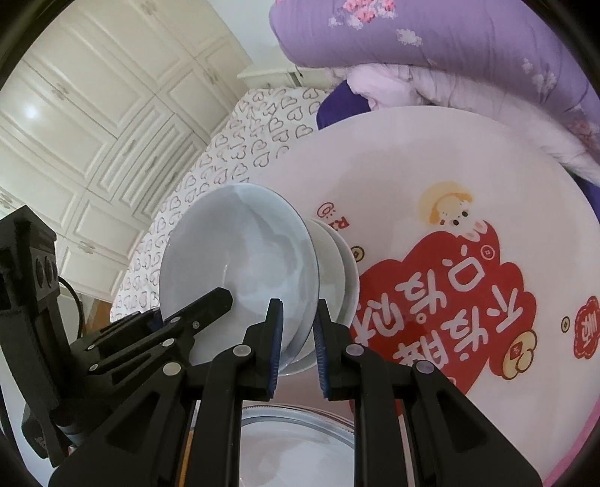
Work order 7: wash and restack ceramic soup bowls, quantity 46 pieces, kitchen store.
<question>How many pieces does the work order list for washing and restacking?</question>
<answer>46 pieces</answer>
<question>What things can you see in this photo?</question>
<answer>White dishes, black grippers, a round pink printed surface, bedding, cabinets</answer>
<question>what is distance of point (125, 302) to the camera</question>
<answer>~42.9in</answer>
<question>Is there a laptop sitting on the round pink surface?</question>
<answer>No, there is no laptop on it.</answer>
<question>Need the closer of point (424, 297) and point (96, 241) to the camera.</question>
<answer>Point (424, 297)</answer>
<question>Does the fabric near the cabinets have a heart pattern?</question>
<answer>Yes, it does.</answer>
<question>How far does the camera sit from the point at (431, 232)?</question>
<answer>~7.6in</answer>
